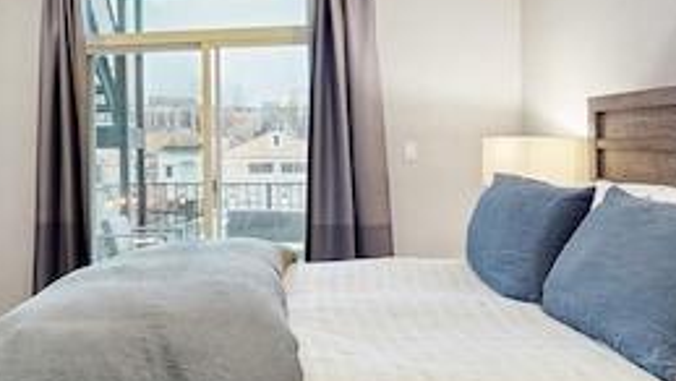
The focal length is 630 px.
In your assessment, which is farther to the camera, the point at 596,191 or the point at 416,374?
the point at 596,191

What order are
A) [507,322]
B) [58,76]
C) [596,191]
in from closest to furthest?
[507,322]
[596,191]
[58,76]

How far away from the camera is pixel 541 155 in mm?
3137

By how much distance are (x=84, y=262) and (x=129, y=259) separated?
1.90m

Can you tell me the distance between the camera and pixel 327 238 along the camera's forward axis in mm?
3806

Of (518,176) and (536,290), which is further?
(518,176)

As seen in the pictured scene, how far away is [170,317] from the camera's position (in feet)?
4.82

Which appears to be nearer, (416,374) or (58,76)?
(416,374)

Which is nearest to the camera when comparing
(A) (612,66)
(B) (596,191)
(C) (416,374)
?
(C) (416,374)

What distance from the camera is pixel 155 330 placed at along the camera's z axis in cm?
142

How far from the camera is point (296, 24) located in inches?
154

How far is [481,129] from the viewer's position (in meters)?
3.97

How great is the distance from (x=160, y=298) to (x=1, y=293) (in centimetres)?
292

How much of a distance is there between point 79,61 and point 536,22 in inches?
104

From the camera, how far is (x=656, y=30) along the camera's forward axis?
2.62 metres

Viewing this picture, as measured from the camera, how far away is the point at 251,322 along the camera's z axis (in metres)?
1.52

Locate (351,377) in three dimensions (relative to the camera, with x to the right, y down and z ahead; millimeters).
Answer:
(4, 408, 1494)

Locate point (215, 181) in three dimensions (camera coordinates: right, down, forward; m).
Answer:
(-0.82, -0.06, 4.02)

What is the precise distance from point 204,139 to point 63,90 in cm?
95

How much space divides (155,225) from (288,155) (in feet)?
3.24

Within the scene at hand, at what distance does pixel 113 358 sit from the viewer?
4.42 feet

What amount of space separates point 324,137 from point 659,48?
171 cm

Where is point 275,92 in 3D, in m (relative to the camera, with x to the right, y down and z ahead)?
(-0.43, -0.62, 3.98)
